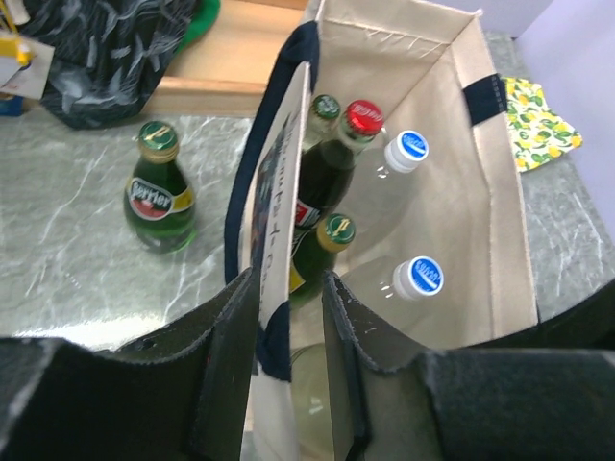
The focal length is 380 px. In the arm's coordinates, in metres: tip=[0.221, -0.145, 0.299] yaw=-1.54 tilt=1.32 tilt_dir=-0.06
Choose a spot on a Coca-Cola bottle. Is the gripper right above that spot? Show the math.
Coca-Cola bottle: pixel (328, 165)
Going straight down, the gripper lands at: (207, 354)
Gap right in the image ~ 0.056 m
Gap up in the image ~ 0.125 m
Image right, in the arm's axes = (cos(yaw), sin(yaw)) = (cos(-1.54), sin(-1.54)) = (0.031, -1.000)
Image up, in the arm's axes = (-sin(yaw), cos(yaw)) = (1.000, 0.031)
Move = gap right * image right + gap up * image up = 0.056 * (0.031, -1.000) + 0.125 * (1.000, 0.031) = (0.127, -0.052) m
Target = tip + move = (0.221, -0.145) + (0.127, -0.052) = (0.348, -0.197) m
Distance to move = sqrt(0.127**2 + (-0.052)**2) = 0.137 m
Lined up (within 0.02 m)? 0.137 >= 0.02, so no
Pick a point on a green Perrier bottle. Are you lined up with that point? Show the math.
Green Perrier bottle: pixel (159, 197)
Going straight down, the gripper lands at: (207, 354)
Gap right in the image ~ -0.067 m
Gap up in the image ~ 0.108 m
Image right, in the arm's axes = (cos(yaw), sin(yaw)) = (cos(-1.54), sin(-1.54)) = (0.031, -1.000)
Image up, in the arm's axes = (-sin(yaw), cos(yaw)) = (1.000, 0.031)
Move = gap right * image right + gap up * image up = -0.067 * (0.031, -1.000) + 0.108 * (1.000, 0.031) = (0.106, 0.070) m
Target = tip + move = (0.221, -0.145) + (0.106, 0.070) = (0.327, -0.075) m
Distance to move = sqrt(0.106**2 + 0.070**2) = 0.127 m
Lined up (within 0.02 m)? 0.127 >= 0.02, so no
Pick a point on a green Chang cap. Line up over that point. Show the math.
Green Chang cap: pixel (336, 230)
Going straight down, the gripper lands at: (207, 354)
Gap right in the image ~ 0.064 m
Gap up in the image ~ 0.073 m
Image right, in the arm's axes = (cos(yaw), sin(yaw)) = (cos(-1.54), sin(-1.54)) = (0.031, -1.000)
Image up, in the arm's axes = (-sin(yaw), cos(yaw)) = (1.000, 0.031)
Move = gap right * image right + gap up * image up = 0.064 * (0.031, -1.000) + 0.073 * (1.000, 0.031) = (0.075, -0.062) m
Target = tip + move = (0.221, -0.145) + (0.075, -0.062) = (0.296, -0.207) m
Distance to move = sqrt(0.075**2 + (-0.062)**2) = 0.097 m
Lined up before the move (within 0.02 m)? 0.097 >= 0.02, so no
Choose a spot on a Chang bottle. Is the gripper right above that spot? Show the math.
Chang bottle: pixel (323, 114)
Going straight down, the gripper lands at: (207, 354)
Gap right in the image ~ 0.062 m
Gap up in the image ~ 0.198 m
Image right, in the arm's axes = (cos(yaw), sin(yaw)) = (cos(-1.54), sin(-1.54)) = (0.031, -1.000)
Image up, in the arm's axes = (-sin(yaw), cos(yaw)) = (1.000, 0.031)
Move = gap right * image right + gap up * image up = 0.062 * (0.031, -1.000) + 0.198 * (1.000, 0.031) = (0.200, -0.056) m
Target = tip + move = (0.221, -0.145) + (0.200, -0.056) = (0.421, -0.201) m
Distance to move = sqrt(0.200**2 + (-0.056)**2) = 0.208 m
Lined up (within 0.02 m)? 0.208 >= 0.02, so no
